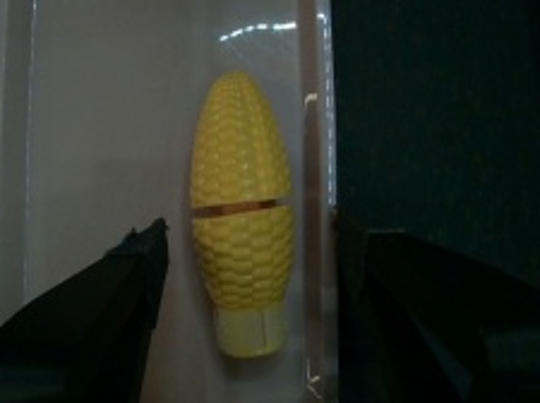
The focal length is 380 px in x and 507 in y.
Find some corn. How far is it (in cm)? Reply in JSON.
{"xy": [241, 178], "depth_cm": 13.2}
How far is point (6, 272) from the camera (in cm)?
15.6
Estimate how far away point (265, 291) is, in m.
0.132
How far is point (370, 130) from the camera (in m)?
0.158
